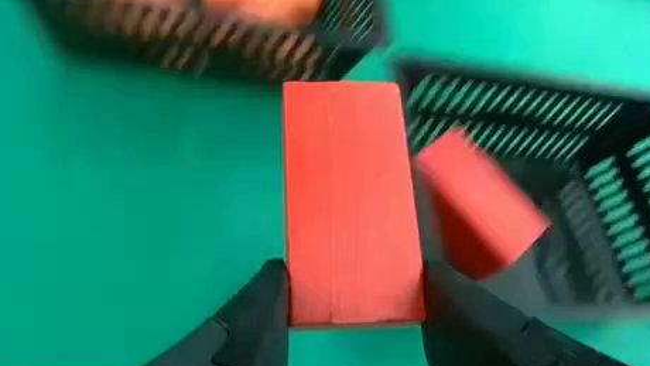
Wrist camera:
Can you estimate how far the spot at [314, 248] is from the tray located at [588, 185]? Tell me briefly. approx 8 inches
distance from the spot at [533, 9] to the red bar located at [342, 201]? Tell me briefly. They're about 11 inches apart.
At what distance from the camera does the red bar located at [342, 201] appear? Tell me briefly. It's 4 inches away.
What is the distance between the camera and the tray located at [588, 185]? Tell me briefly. I'd estimate 10 inches.
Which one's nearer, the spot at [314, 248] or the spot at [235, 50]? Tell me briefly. Should be the spot at [314, 248].
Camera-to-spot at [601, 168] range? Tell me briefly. Estimated at 10 inches.
